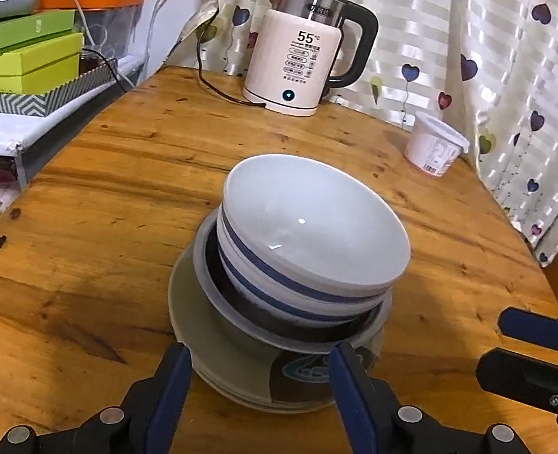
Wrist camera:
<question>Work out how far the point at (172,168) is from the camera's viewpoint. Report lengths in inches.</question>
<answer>Looks like 13.7 inches.</answer>
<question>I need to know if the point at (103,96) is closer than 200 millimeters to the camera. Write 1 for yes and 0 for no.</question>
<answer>0</answer>
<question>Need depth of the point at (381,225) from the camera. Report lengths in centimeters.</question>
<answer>About 20.2 centimeters.</answer>
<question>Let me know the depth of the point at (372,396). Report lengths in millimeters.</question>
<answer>About 83 millimeters from the camera.</answer>
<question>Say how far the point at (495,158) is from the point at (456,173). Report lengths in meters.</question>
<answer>Roughly 0.266 meters in a straight line.</answer>
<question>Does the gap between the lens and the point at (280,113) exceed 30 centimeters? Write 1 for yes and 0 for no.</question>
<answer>1</answer>
